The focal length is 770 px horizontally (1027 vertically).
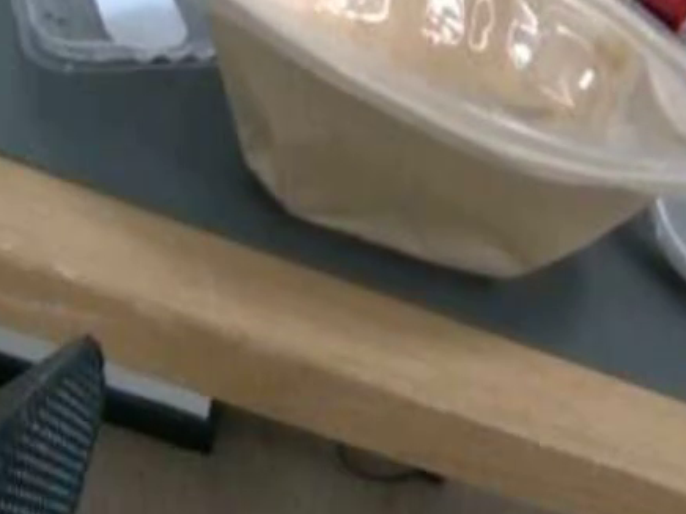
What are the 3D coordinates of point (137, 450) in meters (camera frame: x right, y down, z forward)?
(-0.291, 0.209, 1.095)

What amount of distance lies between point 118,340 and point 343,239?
0.078m

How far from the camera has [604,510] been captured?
0.227 m

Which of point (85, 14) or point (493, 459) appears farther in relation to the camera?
point (85, 14)

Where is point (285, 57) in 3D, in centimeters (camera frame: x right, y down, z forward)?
(-1.5, -3.9, 20.2)

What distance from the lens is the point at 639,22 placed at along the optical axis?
0.292m

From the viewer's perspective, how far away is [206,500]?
3.528 feet

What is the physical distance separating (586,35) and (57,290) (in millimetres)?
203

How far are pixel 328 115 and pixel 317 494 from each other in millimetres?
982

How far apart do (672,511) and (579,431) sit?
0.033m

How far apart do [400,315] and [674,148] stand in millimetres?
100

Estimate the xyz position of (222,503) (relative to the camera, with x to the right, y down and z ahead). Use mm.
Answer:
(-167, 263, 1080)

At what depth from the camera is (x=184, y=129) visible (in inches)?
10.59

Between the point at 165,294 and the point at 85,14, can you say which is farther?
the point at 85,14

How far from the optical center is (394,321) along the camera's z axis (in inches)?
9.29

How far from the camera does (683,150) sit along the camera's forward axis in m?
0.247

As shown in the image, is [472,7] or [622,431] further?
[472,7]

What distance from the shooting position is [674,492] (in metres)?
0.222

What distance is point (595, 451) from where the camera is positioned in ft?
0.732

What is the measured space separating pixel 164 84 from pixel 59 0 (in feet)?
0.175

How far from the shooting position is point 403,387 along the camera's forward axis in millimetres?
218
